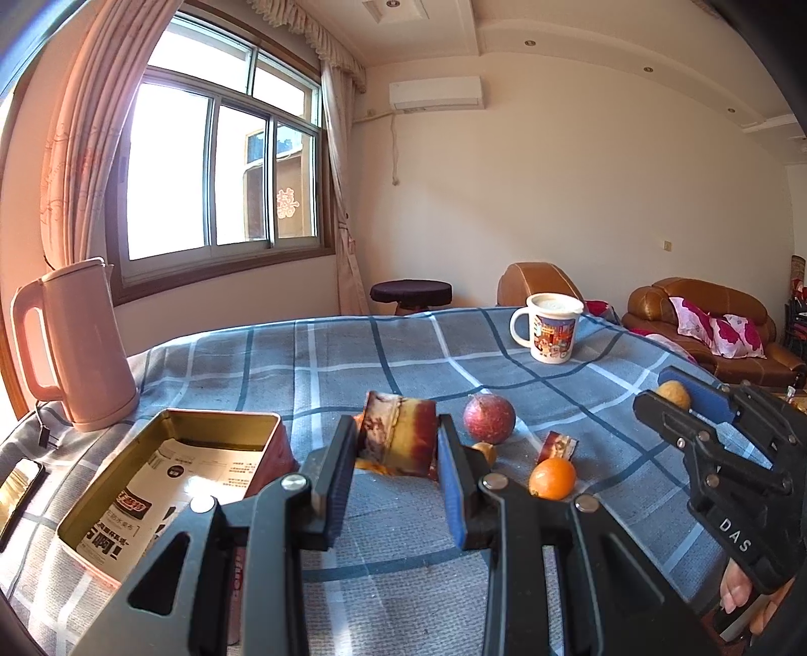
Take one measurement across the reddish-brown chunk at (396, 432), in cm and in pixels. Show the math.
Real span ~ 2.9 cm
Edge pixels: (390, 473), (402, 397)
Span in the image = sqrt((402 - 390)**2 + (473 - 397)**2) = 77 px
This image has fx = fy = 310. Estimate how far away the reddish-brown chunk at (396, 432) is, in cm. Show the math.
Distance = focal length * real span / span in the image = 310 * 2.9 / 77 = 11.7 cm
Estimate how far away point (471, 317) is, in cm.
53.6
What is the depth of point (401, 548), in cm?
17.5
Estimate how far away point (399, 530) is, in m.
0.191
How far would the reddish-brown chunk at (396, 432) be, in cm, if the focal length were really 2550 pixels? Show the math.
Distance = focal length * real span / span in the image = 2550 * 2.9 / 77 = 96.0 cm
